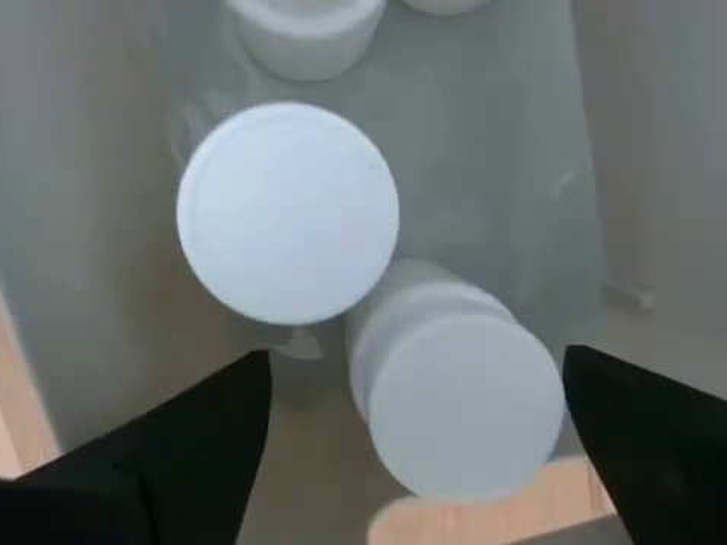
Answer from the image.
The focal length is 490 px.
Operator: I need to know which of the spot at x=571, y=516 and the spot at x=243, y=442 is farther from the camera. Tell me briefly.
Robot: The spot at x=571, y=516, I'd say.
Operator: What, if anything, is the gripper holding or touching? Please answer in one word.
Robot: Bottle
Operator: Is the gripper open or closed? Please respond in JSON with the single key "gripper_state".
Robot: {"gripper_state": "open"}
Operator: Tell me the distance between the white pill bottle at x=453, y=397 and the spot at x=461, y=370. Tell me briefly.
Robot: roughly 0.5cm
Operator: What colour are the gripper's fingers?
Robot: The gripper's fingers are black.
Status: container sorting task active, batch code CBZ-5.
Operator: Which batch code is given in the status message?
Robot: The batch code given in the status message is CBZ-5.
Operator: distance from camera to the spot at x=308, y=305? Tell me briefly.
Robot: 8.1cm, roughly.
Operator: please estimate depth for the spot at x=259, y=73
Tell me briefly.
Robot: Its depth is about 14.3cm.
